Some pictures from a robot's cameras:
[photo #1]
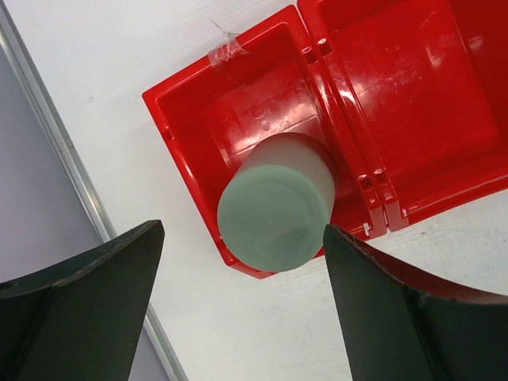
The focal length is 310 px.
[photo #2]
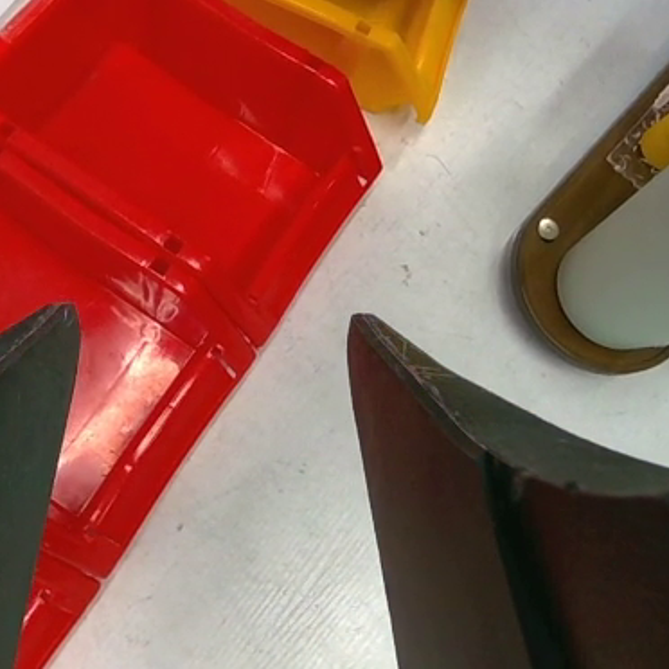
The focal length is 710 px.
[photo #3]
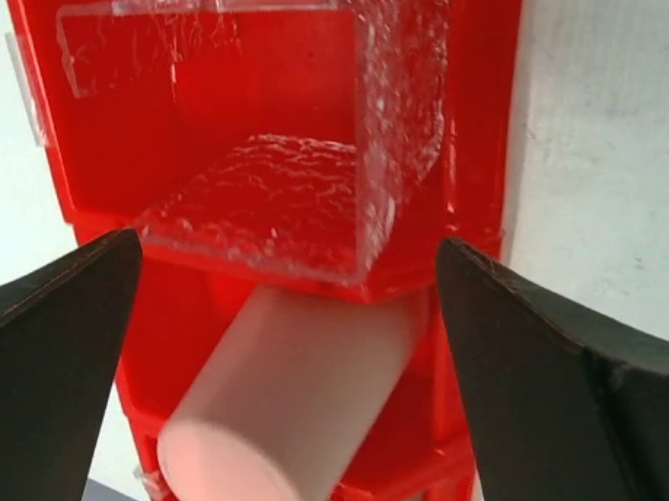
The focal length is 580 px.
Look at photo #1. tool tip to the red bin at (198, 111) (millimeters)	165
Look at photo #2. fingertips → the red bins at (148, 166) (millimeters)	250
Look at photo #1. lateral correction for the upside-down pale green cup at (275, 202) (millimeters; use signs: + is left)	-17
